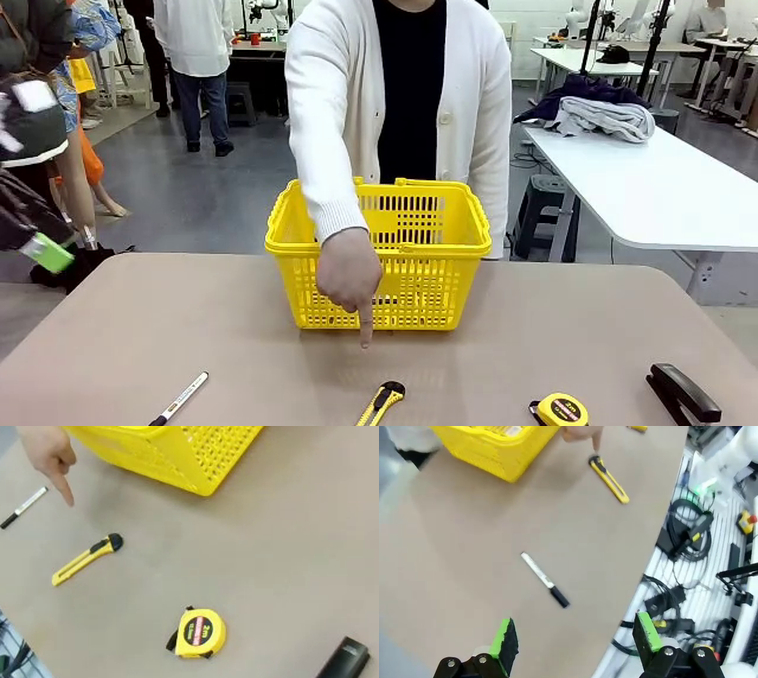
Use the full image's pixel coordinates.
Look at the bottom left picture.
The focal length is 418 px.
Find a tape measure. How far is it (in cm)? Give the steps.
Pixel: (198, 631)
Endpoints: (188, 658), (213, 610)
Size in pixels = sqrt((213 - 188)^2 + (658 - 610)^2) = 54 px
Physical size ≈ 6.6 cm
Distance = focal length * physical size / size in pixels = 418 * 6.6 / 54 = 51.1 cm
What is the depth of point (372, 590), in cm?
43.0
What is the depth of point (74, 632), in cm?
63.8
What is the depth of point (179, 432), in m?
0.485
